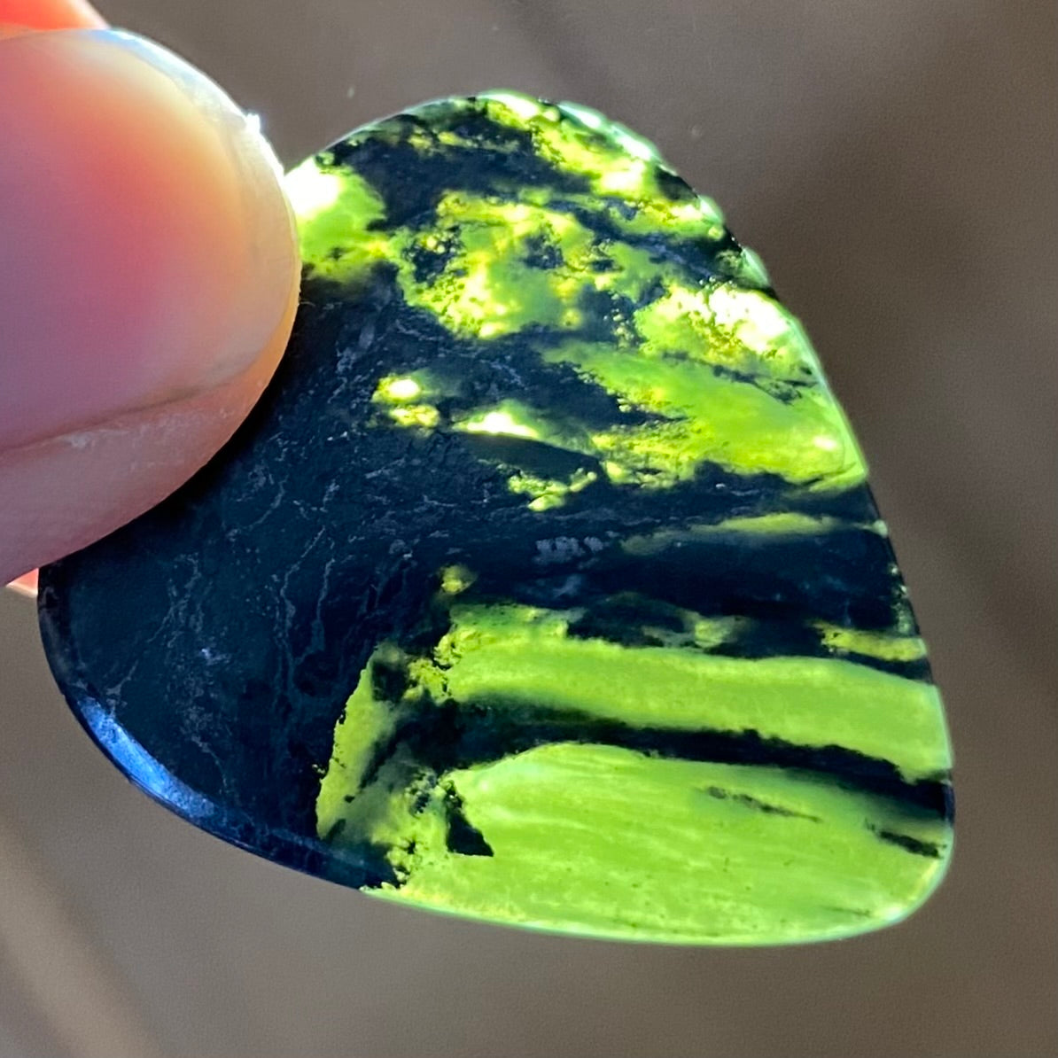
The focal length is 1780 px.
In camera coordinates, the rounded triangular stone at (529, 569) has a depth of 6.3 centimeters.
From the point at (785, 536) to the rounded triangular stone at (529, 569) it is 0.9 centimeters.
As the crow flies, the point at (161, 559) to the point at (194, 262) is 1.1 centimeters.
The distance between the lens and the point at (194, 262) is 5.8 centimeters.
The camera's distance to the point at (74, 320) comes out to 5.7 centimeters.
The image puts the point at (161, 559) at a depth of 6.3 centimeters.
